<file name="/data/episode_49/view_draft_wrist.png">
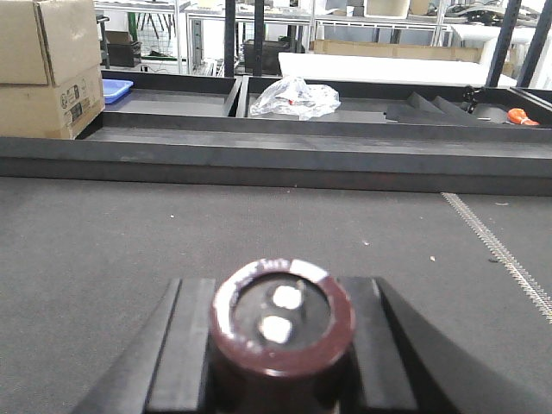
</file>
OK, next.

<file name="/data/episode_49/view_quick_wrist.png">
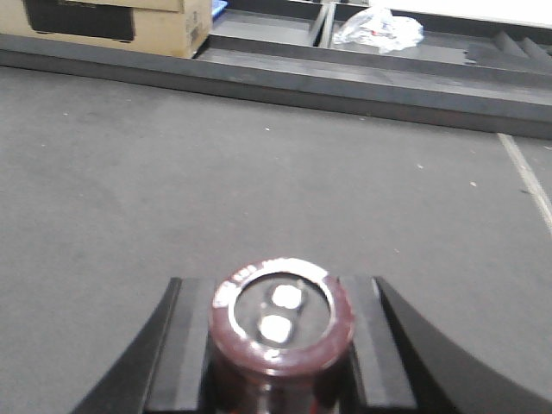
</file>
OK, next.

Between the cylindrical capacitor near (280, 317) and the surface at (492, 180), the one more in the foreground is the cylindrical capacitor near (280, 317).
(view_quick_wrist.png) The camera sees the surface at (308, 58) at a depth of 114.1 cm.
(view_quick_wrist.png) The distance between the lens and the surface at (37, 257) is 55.6 cm.
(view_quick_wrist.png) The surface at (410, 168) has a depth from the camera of 81.0 cm.
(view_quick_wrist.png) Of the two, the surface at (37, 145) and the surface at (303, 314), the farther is the surface at (37, 145).
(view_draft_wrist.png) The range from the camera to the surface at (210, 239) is 64.8 cm.
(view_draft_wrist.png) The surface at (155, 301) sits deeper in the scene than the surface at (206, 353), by 44.2 cm.
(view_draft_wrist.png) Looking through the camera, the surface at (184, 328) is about 9.1 cm away.
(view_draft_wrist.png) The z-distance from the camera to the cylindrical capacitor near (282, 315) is 8.6 cm.
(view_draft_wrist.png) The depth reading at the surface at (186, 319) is 9.4 cm.
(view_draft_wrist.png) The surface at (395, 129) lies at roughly 106.5 cm from the camera.
